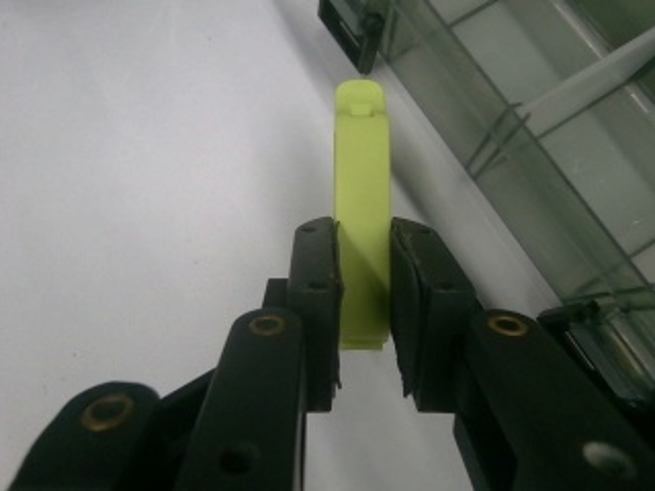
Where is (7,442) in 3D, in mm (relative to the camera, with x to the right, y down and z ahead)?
(-94, 58, 130)

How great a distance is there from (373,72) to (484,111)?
2.09 inches

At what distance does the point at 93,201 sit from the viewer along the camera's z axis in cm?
14.6

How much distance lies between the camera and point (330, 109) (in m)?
0.149

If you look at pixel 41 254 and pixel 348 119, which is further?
pixel 41 254

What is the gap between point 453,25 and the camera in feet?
0.493

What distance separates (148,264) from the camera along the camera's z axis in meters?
0.140

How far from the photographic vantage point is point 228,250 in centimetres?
14.0

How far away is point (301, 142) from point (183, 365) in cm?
8.0

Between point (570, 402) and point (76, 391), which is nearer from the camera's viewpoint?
point (570, 402)

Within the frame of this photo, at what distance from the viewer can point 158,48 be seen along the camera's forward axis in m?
0.157

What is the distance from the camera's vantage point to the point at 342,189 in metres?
0.104

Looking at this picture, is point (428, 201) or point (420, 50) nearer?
point (420, 50)

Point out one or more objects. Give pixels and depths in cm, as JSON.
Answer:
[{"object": "lime-green plastic clip", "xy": [361, 215], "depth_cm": 10.2}]

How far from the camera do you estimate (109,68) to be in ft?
0.512

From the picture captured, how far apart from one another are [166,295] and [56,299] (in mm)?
35

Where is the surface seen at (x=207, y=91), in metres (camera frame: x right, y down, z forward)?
(-0.041, -0.053, 0.153)

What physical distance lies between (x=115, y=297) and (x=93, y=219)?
2.7 cm
